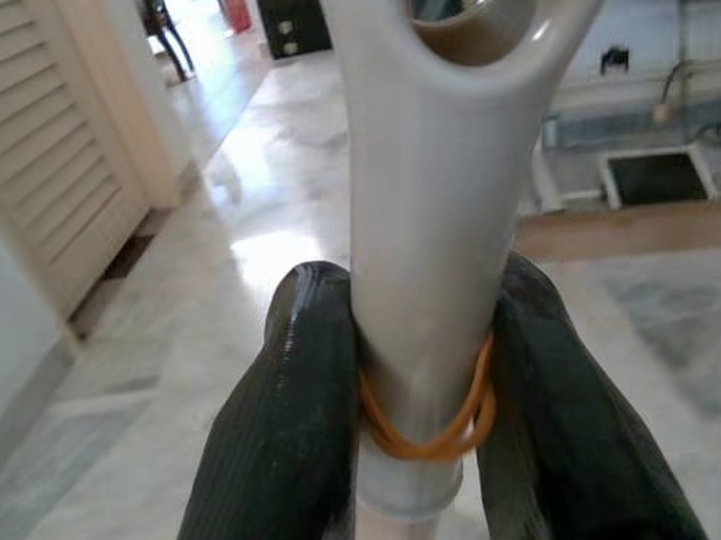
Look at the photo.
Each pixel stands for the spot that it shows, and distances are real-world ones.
**How far do you reckon the spot at x=12, y=484 is from the spot at x=362, y=299? Round it.**
123 cm

**i need the depth for the spot at x=474, y=393
Round it.**
8 cm

**If I'm looking through this camera, how far away is the spot at x=12, y=484? Round it.**
105 cm

**Could you tell me how far apart the spot at x=482, y=355 and the spot at x=116, y=506 really are? Round it.**
107 cm

**What depth would a depth sensor at the camera report for the spot at x=362, y=299? Round it.**
7 cm

